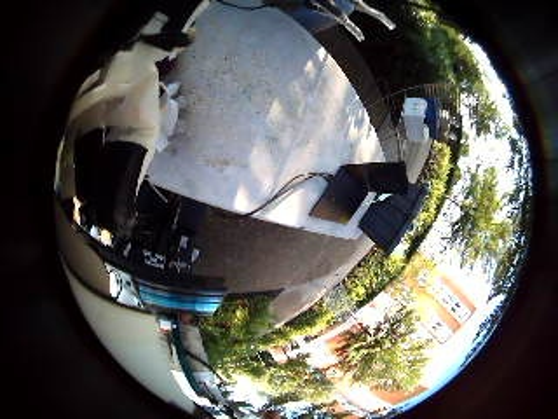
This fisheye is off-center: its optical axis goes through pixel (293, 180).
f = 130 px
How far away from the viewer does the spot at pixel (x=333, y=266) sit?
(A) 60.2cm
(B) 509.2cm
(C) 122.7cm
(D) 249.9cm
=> (D) 249.9cm
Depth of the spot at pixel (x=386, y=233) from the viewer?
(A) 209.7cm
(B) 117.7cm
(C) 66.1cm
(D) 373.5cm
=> (C) 66.1cm
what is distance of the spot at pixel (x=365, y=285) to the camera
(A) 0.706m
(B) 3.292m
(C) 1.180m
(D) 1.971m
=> (B) 3.292m
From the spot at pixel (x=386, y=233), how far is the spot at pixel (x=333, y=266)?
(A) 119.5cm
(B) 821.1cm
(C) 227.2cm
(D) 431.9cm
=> (C) 227.2cm
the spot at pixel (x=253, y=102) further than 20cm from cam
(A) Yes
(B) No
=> (A) Yes
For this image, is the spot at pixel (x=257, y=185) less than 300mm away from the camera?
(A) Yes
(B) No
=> (B) No
